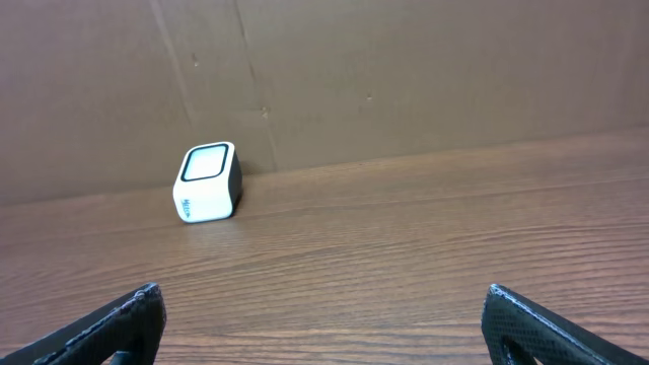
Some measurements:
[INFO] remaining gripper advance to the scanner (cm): 39
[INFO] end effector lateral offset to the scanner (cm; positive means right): -18
